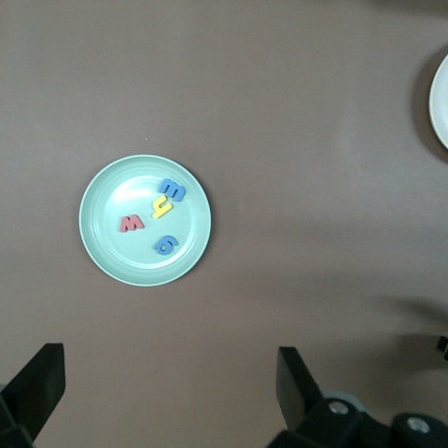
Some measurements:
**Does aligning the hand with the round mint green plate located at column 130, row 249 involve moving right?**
No

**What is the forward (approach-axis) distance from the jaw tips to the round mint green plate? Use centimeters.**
40.9 centimetres forward.

